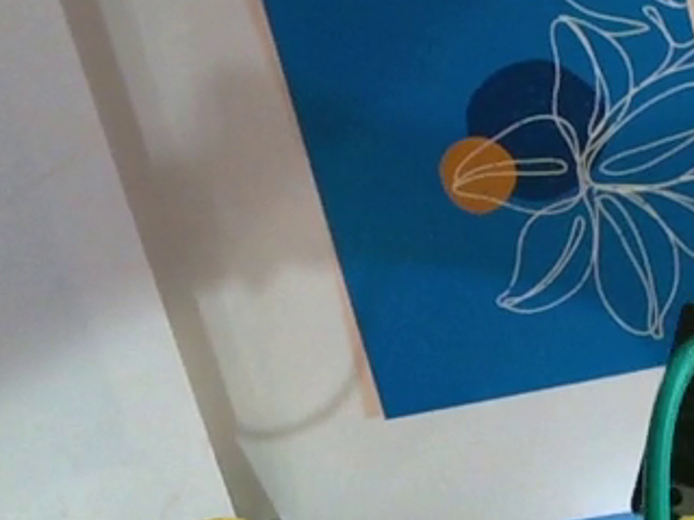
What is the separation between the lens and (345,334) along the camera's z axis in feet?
2.43

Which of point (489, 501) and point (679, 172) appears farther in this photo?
point (489, 501)

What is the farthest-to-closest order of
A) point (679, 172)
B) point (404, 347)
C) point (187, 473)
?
point (404, 347) → point (187, 473) → point (679, 172)

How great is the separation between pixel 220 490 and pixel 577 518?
305 millimetres

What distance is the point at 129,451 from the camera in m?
0.62

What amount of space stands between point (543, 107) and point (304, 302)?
0.854ft

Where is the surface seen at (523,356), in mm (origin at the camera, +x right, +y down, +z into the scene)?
(148, 81, 703)

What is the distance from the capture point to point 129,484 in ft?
2.00

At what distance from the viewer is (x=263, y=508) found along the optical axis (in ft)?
2.64

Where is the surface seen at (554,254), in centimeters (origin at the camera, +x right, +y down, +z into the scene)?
(16.8, -0.4, 67.6)

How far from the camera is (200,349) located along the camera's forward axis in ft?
2.56

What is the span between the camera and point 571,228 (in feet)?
2.19

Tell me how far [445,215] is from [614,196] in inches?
5.37

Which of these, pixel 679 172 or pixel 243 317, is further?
pixel 243 317

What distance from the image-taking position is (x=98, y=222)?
0.64 meters

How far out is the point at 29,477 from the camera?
0.53 m

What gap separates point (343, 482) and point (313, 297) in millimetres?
174

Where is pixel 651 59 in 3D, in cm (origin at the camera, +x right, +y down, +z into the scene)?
(23.0, -15.2, 62.0)

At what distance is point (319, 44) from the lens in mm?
684

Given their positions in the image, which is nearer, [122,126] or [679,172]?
[679,172]

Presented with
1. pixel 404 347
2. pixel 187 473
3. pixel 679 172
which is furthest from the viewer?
pixel 404 347

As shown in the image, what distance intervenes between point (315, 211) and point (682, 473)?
0.52m

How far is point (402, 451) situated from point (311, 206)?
23.0 centimetres
